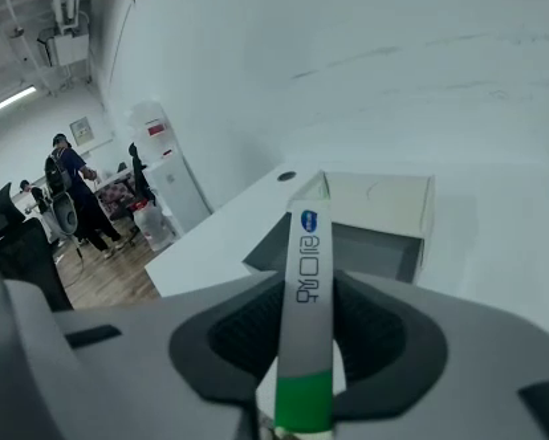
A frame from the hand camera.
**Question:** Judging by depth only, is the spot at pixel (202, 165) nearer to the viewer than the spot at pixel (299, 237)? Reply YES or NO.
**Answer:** NO

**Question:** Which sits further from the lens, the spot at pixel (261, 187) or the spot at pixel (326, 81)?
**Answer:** the spot at pixel (261, 187)

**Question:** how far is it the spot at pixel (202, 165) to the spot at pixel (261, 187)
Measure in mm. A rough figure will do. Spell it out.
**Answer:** eight hundred twenty-three millimetres

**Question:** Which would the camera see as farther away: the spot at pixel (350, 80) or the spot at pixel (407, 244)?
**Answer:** the spot at pixel (350, 80)

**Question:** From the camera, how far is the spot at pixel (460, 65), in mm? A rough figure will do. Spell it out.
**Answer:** two hundred fourteen millimetres

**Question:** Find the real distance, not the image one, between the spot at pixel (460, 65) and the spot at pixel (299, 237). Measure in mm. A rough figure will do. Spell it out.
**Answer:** four hundred eighty-three millimetres

